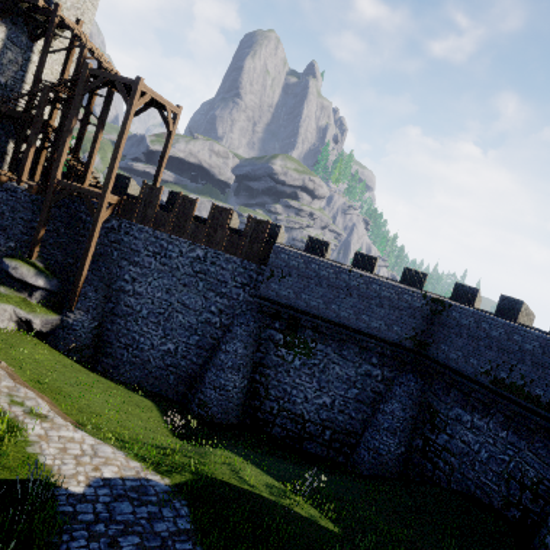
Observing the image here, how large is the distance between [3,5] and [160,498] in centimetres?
2769

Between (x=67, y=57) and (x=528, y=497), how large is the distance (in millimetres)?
32658

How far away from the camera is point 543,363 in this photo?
15.3 m

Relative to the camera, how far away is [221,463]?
1524cm

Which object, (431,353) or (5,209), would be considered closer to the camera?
(431,353)

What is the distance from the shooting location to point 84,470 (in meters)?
12.2

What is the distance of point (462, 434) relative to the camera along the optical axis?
59.3 feet

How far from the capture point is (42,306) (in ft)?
81.7

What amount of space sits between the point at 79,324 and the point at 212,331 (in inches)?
263

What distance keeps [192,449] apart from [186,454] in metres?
2.11

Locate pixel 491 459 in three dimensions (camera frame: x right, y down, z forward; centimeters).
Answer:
(828, 703, 1677)

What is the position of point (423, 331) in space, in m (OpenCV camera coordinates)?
(6.76, 2.57, 20.27)

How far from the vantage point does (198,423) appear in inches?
843

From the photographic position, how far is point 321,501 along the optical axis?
573 inches

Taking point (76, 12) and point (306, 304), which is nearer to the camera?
point (306, 304)

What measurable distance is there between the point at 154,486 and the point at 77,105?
19767 millimetres

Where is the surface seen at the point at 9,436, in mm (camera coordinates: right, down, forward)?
(-6701, 4153, 12917)

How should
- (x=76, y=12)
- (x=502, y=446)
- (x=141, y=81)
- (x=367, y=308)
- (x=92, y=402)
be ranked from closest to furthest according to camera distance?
(x=502, y=446) < (x=92, y=402) < (x=367, y=308) < (x=141, y=81) < (x=76, y=12)

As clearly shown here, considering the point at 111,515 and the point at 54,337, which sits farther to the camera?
the point at 54,337

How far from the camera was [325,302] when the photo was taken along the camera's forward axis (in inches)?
852

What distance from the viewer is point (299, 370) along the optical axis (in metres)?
22.5

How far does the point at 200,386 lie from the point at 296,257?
769cm

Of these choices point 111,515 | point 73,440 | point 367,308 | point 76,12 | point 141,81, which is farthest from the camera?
point 76,12
